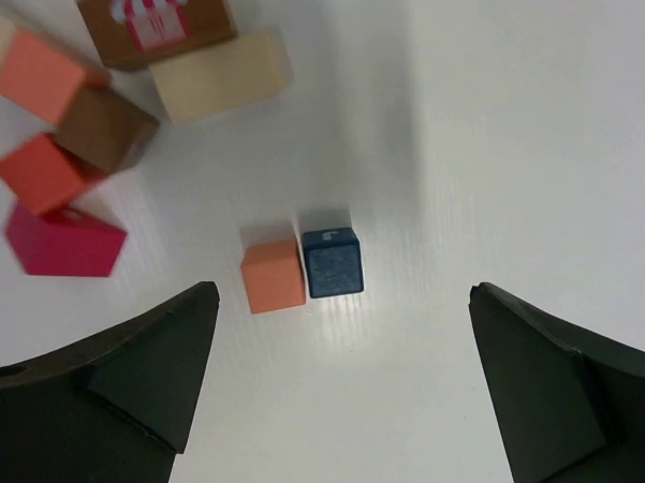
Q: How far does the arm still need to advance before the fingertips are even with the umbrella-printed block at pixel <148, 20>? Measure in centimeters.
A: about 10.6 centimeters
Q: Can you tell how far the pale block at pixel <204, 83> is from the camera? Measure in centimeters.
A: about 20.2 centimeters
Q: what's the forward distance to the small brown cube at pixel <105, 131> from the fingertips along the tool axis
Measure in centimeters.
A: about 7.8 centimeters
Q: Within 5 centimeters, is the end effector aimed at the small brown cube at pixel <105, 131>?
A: nope
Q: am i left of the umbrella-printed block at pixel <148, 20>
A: nope
